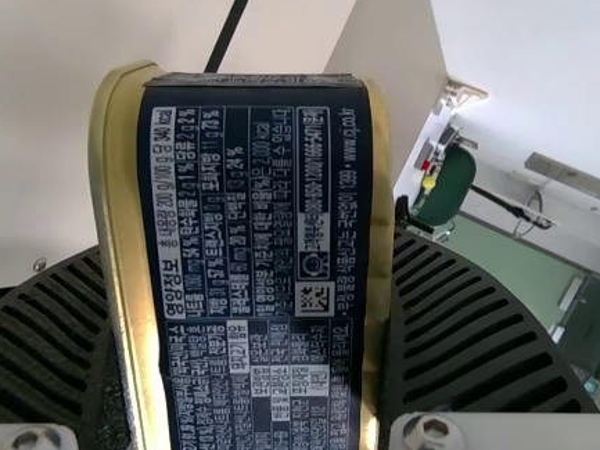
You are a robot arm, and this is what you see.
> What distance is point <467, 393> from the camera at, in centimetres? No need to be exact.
8 cm
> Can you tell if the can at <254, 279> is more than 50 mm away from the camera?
Yes
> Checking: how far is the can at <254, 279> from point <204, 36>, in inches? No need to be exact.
21 in
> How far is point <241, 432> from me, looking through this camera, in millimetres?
104 mm
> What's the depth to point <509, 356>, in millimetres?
87 mm
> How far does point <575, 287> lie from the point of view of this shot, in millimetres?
4914 mm
